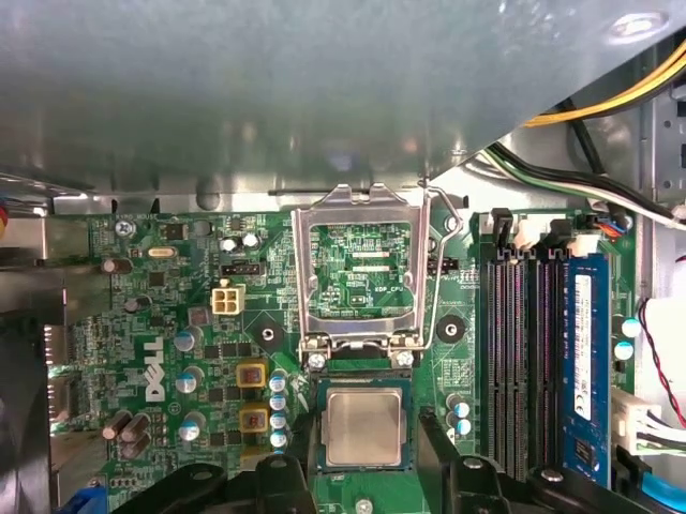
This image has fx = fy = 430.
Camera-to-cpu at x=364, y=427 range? Around 16.9 cm.
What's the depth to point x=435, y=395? Around 17.8 cm.
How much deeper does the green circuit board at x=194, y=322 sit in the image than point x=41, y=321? Around 5.1 cm.
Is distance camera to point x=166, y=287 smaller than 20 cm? Yes.
